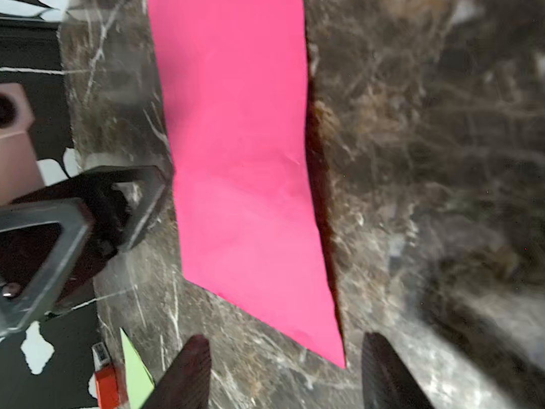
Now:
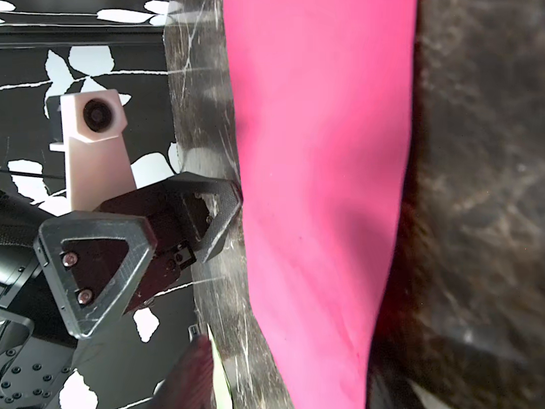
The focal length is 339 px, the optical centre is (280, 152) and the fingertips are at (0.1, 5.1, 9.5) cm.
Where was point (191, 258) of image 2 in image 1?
[113, 250]
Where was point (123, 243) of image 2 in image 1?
[55, 227]
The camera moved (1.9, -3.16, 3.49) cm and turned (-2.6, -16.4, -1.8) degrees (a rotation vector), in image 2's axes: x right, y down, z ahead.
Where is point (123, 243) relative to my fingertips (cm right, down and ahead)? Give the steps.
Match in image 1: (55, 227)
Lens distortion: small
Without the rotation = (55, 227) rotated by (2.6, 16.4, 1.8) degrees = (175, 198)
Parallax in x = 175 - 123 = 52 px
Pixels from centre = 175 - 280 = -105 px
Depth = (focal length · move right - pixels from centre · move ahead) / parallax = (339 · 1.9 - (-105) · 3.49) / 52 = (644.1 - (-366.45)) / 52 = 1010.55 / 52 = 19.4 cm
Right of the camera ≈ -9.0 cm
Down from the camera ≈ 4.8 cm
From the fingertips = (right, down, depth) - fingertips = (-9.0, 4.8, 19.4) - (0.1, 5.1, 9.5) = (-9.1, -0.3, 9.9) cm
Between the fingers? no
